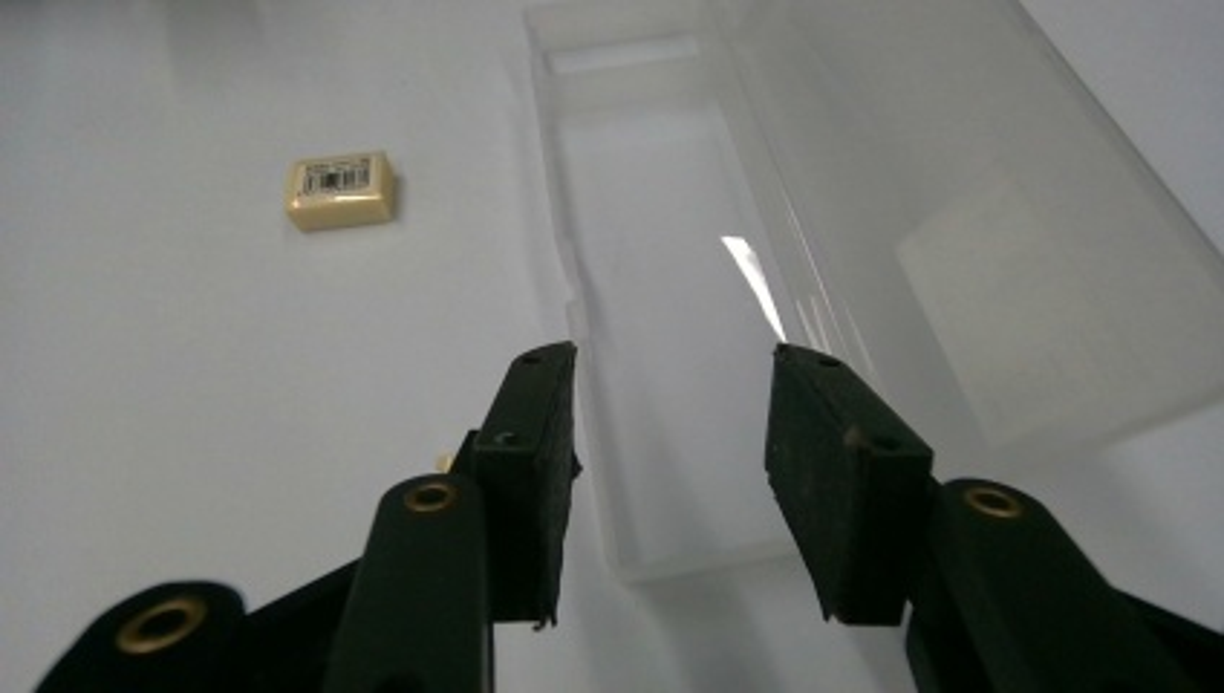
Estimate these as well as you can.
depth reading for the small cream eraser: 21 cm.
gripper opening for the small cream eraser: 3 cm.
